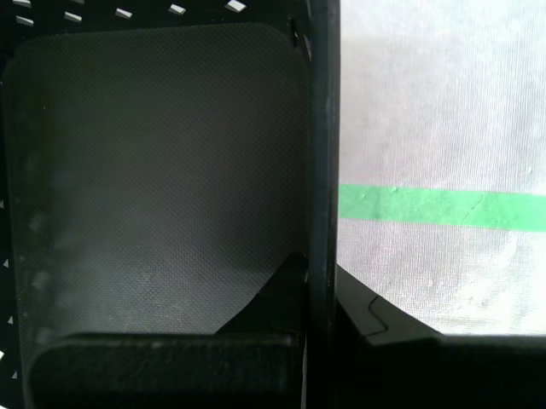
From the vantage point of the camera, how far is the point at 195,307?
5.94 inches

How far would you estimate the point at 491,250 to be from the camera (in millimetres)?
173

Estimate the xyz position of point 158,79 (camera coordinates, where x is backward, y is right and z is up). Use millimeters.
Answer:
(-147, -54, 57)

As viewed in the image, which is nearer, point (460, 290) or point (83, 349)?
point (83, 349)

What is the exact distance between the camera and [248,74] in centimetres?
13.9

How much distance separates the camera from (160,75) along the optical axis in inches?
5.79

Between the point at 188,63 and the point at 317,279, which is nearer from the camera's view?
the point at 317,279

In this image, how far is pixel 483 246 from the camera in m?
0.17

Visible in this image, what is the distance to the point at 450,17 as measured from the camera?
0.17 metres

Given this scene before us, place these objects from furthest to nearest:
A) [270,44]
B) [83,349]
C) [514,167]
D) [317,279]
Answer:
[514,167]
[270,44]
[317,279]
[83,349]

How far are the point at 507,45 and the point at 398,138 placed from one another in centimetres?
7.1

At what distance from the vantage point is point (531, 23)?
0.547ft

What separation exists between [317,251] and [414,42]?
0.16 m

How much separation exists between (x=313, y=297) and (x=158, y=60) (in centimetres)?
12.9

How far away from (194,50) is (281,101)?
0.05 m

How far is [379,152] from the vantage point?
0.18 metres

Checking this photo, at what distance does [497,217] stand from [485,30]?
9.8cm

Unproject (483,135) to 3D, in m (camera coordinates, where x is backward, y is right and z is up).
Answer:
(-0.172, 0.107, 0.038)

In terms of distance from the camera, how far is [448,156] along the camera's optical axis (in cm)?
17.5

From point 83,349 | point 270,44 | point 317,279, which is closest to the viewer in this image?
point 83,349

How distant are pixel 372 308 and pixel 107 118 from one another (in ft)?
0.48

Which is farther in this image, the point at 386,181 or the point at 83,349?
the point at 386,181

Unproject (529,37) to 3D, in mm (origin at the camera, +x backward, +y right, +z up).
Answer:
(-167, 128, 87)
